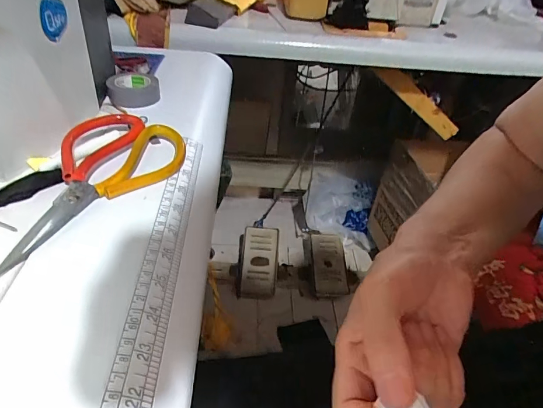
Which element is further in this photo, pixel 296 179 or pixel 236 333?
pixel 296 179

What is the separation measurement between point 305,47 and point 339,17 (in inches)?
6.94

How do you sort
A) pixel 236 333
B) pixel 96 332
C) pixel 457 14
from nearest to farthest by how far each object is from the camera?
pixel 96 332 < pixel 457 14 < pixel 236 333

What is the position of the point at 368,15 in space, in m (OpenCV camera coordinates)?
(0.192, -0.372, 0.777)

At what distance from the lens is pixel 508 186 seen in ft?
1.11

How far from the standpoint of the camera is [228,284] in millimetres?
1204

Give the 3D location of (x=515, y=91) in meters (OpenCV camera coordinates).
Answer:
(0.650, -0.299, 1.046)

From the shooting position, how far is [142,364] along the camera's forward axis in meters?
0.21

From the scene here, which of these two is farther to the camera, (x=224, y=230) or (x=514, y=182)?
(x=224, y=230)

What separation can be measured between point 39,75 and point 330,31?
547mm

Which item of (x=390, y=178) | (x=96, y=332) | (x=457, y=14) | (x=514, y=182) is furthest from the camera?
(x=390, y=178)

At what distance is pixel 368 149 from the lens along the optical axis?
153.1 centimetres

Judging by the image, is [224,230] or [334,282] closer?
[334,282]

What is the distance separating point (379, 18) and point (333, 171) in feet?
2.15

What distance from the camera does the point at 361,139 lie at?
1471 mm

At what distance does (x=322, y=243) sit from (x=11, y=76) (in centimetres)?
109.2

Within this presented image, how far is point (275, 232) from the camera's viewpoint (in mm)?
1275

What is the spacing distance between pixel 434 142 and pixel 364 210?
32.3cm

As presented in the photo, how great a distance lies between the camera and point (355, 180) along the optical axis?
4.462 ft

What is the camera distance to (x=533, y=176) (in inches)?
14.12

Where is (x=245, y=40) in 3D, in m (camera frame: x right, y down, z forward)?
(-0.045, -0.285, 0.687)

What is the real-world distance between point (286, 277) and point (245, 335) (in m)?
0.24

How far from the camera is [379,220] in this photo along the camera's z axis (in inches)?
51.68
